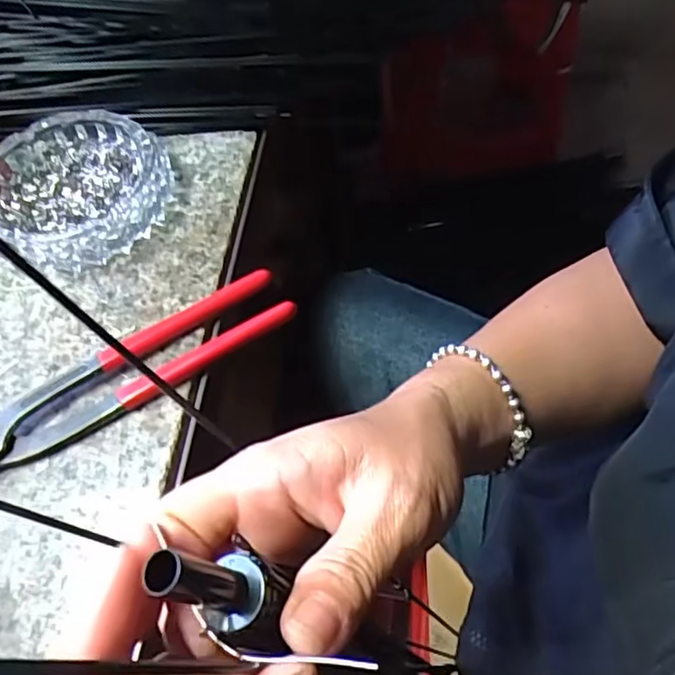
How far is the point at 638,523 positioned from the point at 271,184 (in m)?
1.026

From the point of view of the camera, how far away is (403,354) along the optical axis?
1.628 ft

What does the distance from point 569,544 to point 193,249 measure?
11.12 inches

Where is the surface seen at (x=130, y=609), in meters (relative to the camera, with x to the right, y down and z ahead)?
(-0.048, 0.063, 0.142)

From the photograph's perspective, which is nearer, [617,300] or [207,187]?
[617,300]

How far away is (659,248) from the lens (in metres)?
0.306

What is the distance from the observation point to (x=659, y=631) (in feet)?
0.824

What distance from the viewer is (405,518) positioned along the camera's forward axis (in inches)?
7.17

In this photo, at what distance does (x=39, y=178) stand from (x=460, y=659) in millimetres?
397

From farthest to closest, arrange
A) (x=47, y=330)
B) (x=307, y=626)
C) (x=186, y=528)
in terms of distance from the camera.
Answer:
(x=47, y=330) > (x=186, y=528) > (x=307, y=626)

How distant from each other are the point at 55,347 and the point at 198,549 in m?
0.221

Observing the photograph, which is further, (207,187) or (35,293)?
(207,187)

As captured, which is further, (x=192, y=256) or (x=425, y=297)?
(x=425, y=297)

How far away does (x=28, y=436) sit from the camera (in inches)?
12.58

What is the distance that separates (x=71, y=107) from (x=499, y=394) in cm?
34.3

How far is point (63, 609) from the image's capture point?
0.923 ft

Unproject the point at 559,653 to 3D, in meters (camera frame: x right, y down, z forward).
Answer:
(0.115, 0.164, 0.329)

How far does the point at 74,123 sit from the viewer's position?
0.415 metres

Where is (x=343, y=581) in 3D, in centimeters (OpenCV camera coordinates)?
(0.1, 6.6, 16.8)

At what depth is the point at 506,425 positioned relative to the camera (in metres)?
0.264

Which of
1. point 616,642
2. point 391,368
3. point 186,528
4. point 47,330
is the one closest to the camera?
point 186,528

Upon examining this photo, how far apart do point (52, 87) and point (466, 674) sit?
1.460 ft

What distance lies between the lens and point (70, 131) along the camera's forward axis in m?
0.418
